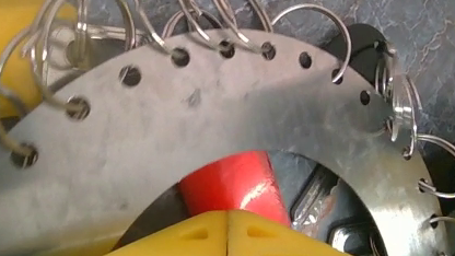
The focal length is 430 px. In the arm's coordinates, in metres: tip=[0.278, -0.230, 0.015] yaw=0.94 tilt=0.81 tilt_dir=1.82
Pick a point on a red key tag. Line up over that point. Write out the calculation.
Red key tag: at (237, 183)
Spot straight below the gripper: (211, 227)
Error right in the image: about 0.001 m
Error up in the image: about 0.011 m
Image right, in the arm's axes = (cos(yaw), sin(yaw)) = (cos(0.94), sin(0.94)) = (0.590, 0.808)
Image up, in the arm's axes = (-sin(yaw), cos(yaw)) = (-0.808, 0.590)
Move = error right * image right + error up * image up = 0.001 * (0.590, 0.808) + 0.011 * (-0.808, 0.590) = (-0.008, 0.007) m
New position = tip + move = (0.278, -0.230) + (-0.008, 0.007) = (0.270, -0.223) m
Length of the move = sqrt((-0.008)^2 + 0.007^2) = 0.011 m
Lined up before moving (within 0.02 m)? 0.011 < 0.02, so yes
